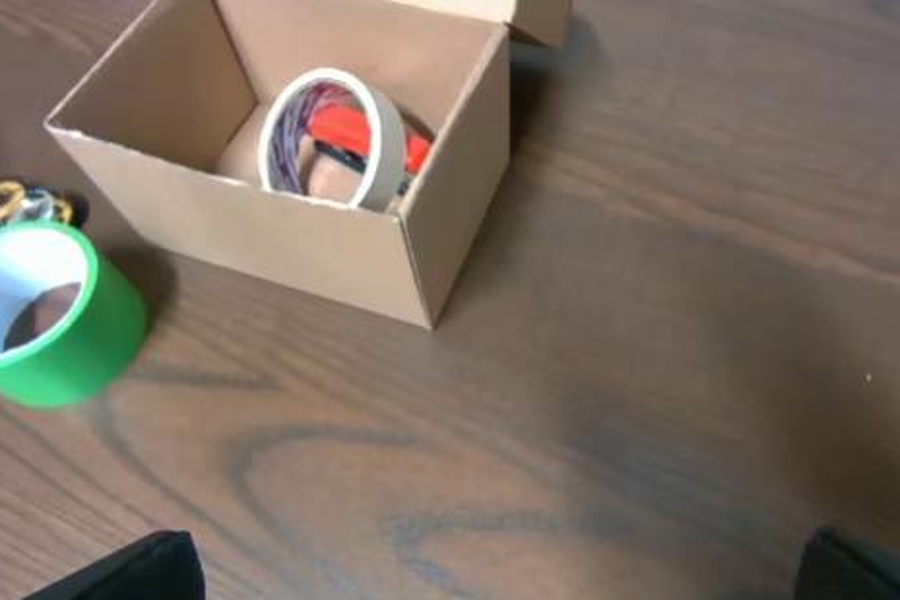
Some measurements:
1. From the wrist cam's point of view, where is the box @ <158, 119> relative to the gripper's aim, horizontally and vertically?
Move the gripper 7.7 inches to the left and 1.6 inches up.
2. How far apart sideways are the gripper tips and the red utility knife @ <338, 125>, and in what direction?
It comes to 3.8 inches to the left.
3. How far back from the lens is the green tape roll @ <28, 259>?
13.8 inches, roughly.
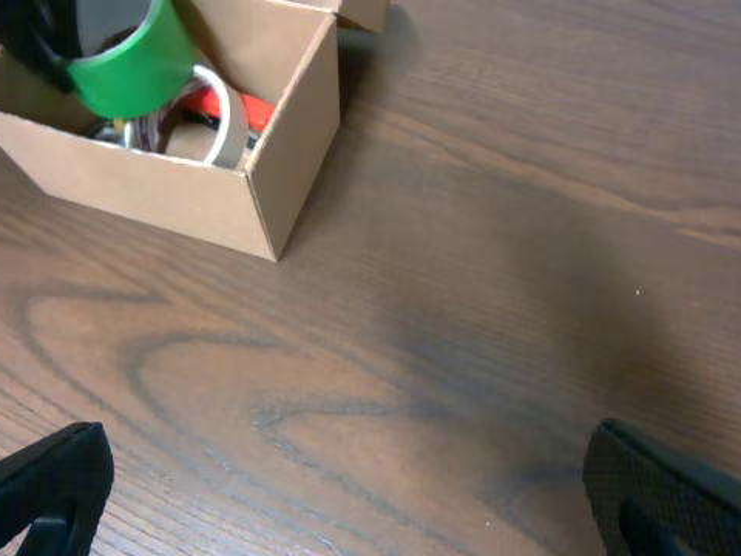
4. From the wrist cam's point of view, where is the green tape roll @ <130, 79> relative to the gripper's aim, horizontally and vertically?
Move the gripper 5.2 inches to the left and 2.1 inches up.
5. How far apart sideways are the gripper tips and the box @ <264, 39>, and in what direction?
It comes to 2.3 inches to the left.
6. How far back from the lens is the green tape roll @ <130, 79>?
11.8 inches, roughly.
